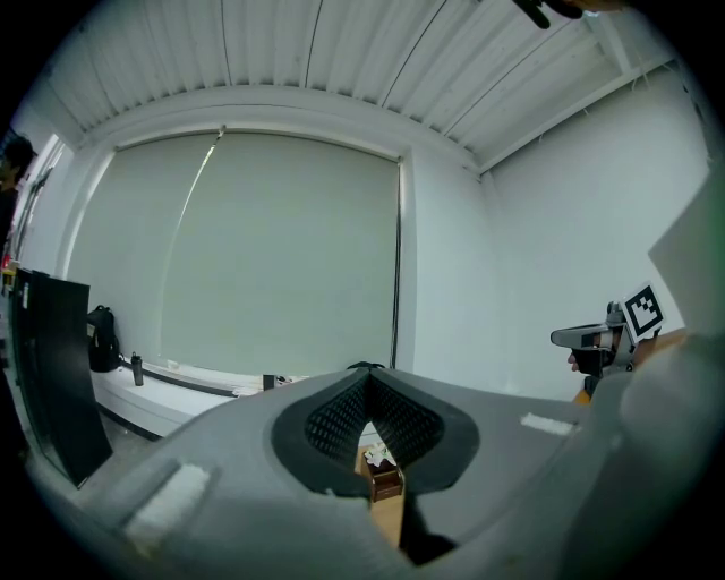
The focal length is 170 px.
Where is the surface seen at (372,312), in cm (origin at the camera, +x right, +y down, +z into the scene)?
(5.0, 17.8, 125.2)

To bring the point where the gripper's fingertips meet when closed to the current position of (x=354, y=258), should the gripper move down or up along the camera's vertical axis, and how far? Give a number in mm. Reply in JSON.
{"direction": "up", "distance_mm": 267}

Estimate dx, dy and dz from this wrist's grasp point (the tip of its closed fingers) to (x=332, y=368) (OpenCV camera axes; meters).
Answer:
(-0.235, 0.506, 1.000)

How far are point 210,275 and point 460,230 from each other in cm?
192.3

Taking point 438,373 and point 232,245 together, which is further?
point 438,373

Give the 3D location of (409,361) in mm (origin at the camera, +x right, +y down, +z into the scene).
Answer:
(302, 507, 1101)

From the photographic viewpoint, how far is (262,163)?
3.443 feet

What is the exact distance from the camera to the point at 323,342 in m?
1.109

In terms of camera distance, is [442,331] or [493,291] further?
[493,291]

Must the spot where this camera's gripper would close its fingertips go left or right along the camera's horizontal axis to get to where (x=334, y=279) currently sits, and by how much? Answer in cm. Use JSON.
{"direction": "left", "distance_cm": 22.0}

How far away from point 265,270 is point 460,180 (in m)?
1.935

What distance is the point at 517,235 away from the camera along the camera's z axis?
4.192 feet

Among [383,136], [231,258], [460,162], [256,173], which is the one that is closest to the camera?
[231,258]

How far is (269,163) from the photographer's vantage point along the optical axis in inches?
42.01

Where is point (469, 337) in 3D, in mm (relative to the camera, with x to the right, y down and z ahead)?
(833, 393, 1223)

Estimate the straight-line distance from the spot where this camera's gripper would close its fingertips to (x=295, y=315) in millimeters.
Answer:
1067

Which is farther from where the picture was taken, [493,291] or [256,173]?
[493,291]

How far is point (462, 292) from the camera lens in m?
1.246

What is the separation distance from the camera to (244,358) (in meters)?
0.920

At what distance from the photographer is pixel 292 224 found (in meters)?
1.105

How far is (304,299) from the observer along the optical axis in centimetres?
109.3

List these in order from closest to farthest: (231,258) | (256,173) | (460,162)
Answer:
(231,258), (256,173), (460,162)

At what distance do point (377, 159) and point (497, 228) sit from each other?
1394 millimetres

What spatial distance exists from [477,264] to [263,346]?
5.830ft

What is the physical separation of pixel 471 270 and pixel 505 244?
56.5cm

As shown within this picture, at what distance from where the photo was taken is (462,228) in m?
1.343

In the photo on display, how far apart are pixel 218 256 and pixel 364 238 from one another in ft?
3.417
